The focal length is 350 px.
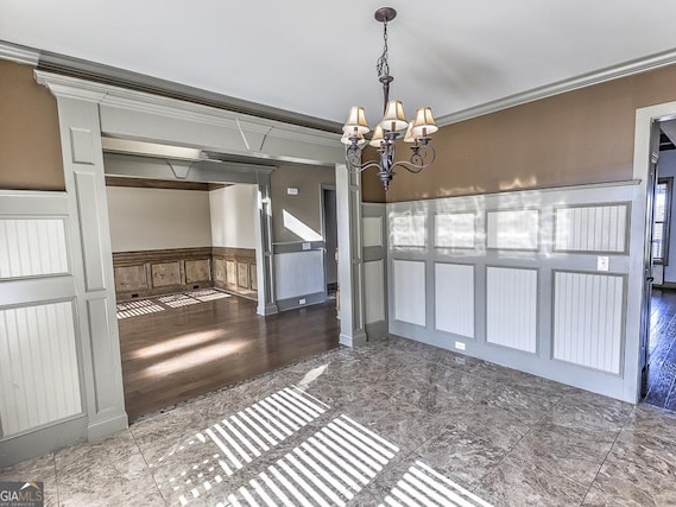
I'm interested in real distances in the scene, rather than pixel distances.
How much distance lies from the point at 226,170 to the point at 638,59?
5.21 m

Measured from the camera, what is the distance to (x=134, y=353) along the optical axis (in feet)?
14.0

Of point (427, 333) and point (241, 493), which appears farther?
point (427, 333)

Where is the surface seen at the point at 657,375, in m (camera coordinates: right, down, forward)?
(2.94, 1.12, 3.15)

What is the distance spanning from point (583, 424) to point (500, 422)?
570mm

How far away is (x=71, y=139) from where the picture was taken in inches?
93.9

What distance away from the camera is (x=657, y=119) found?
2.53m

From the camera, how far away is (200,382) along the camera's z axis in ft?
11.1

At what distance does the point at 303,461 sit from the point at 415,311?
2399mm

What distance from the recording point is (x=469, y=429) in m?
2.45

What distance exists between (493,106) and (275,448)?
3452 mm

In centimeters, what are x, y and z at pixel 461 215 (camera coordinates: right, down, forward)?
(132, -41, 371)

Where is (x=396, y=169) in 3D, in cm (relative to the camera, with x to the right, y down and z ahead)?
(72, -104, 432)

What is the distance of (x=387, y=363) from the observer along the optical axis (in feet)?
12.0

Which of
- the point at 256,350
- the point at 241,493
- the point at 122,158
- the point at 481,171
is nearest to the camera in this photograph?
the point at 241,493

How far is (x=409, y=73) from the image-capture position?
2678mm

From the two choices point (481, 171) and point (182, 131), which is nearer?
point (182, 131)

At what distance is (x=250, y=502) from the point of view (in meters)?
1.90

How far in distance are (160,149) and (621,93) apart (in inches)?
204

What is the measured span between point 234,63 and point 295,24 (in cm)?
67

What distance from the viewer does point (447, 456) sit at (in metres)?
2.18

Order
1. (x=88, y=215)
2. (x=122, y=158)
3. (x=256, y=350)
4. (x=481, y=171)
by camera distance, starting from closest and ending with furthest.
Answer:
(x=88, y=215) < (x=481, y=171) < (x=256, y=350) < (x=122, y=158)

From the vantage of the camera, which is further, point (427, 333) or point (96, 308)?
point (427, 333)
